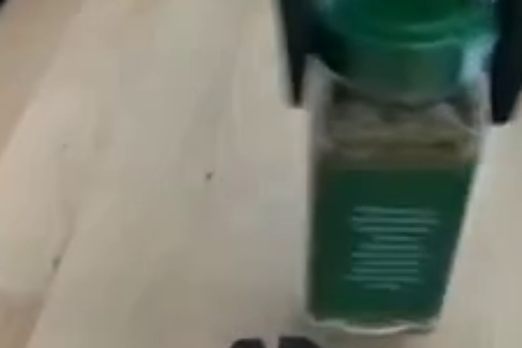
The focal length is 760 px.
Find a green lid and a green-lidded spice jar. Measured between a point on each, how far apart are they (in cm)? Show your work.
Green lid: pixel (404, 38), depth ≈ 16.6 cm
Green-lidded spice jar: pixel (397, 107), depth ≈ 17.5 cm
Gap in the image plane ≈ 1.4 cm
Depth gap = 17.5 - 16.6 = 0.9 cm
Straight-line distance = √(gap in the image plane² + depth gap²) = √(1.4² + 0.9²) = 1.7 cm
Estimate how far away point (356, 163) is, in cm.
18.2
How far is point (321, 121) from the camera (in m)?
0.18
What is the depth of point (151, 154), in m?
0.34
